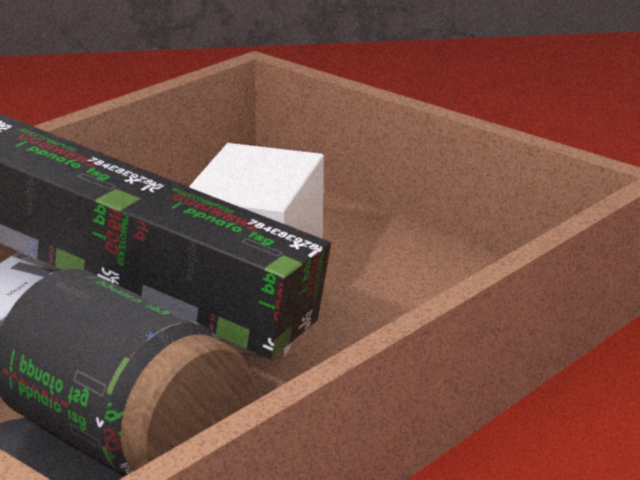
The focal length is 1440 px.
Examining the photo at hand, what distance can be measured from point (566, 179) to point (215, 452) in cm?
32.9

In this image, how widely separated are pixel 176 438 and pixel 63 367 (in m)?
0.057

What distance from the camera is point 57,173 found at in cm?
67.4

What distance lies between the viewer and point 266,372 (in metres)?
0.711

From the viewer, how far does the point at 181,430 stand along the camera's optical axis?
0.594 metres

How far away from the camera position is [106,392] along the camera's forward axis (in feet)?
1.922

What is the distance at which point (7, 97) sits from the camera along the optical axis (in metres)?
1.060

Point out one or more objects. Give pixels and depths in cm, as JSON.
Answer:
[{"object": "jar", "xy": [115, 369], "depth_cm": 58.7}]

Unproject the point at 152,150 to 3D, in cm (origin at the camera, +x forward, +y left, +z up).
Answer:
(86.8, 10.1, 5.4)

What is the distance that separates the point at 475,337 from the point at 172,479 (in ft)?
0.611

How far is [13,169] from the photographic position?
2.209 ft

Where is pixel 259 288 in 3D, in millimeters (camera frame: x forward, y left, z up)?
(629, 26, -21)

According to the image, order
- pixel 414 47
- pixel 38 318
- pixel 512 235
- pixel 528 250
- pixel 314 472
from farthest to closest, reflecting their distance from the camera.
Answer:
pixel 414 47 > pixel 512 235 > pixel 528 250 > pixel 38 318 > pixel 314 472

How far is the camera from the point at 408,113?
843mm

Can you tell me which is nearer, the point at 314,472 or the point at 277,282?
the point at 314,472

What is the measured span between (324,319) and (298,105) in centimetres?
19.0

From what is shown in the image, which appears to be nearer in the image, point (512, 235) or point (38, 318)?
point (38, 318)

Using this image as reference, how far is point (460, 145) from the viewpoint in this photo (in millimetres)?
824
